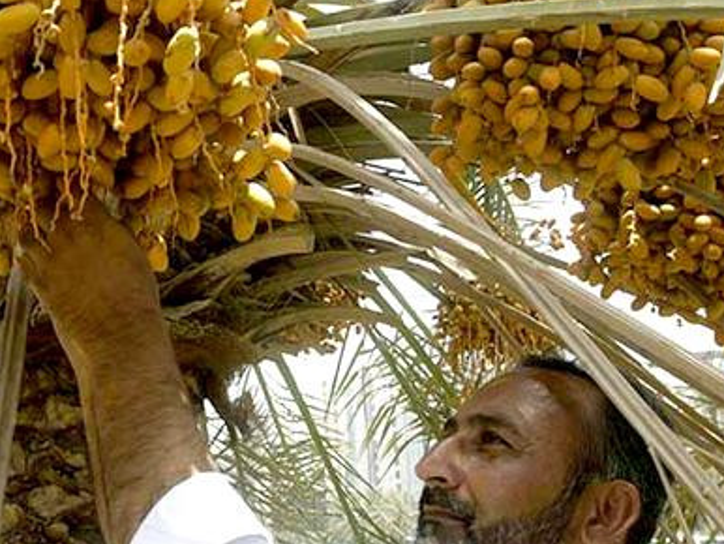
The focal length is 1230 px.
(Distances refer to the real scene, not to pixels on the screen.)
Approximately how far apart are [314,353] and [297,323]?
30.0 inches

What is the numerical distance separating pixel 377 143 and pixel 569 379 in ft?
1.82

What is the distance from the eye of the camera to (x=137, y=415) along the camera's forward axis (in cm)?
131

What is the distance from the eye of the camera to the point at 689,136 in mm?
1484

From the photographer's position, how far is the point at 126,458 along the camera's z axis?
4.34ft

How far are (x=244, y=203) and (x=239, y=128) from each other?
0.09 m

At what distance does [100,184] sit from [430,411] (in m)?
2.53

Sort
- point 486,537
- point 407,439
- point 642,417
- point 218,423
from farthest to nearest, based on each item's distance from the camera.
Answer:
point 407,439 > point 218,423 > point 486,537 > point 642,417

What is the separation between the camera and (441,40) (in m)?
1.56

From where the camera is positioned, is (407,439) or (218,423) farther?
(407,439)

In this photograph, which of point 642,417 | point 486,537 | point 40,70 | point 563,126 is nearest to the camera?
point 40,70

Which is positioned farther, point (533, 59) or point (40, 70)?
point (533, 59)

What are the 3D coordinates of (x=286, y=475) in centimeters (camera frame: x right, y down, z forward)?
(-23, 62, 373)

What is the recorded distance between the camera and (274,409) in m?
3.96

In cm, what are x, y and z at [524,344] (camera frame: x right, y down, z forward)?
(38, 17, 294)

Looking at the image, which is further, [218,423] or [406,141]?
[218,423]

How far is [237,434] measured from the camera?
2.63 meters

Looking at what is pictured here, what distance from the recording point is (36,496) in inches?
86.1

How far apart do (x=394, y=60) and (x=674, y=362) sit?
2.99ft

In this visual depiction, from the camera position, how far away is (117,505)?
133 cm

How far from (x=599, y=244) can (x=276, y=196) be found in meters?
0.68

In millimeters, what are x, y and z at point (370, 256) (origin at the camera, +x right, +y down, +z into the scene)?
(15, -29, 2235)

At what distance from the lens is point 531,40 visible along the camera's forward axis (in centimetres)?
146
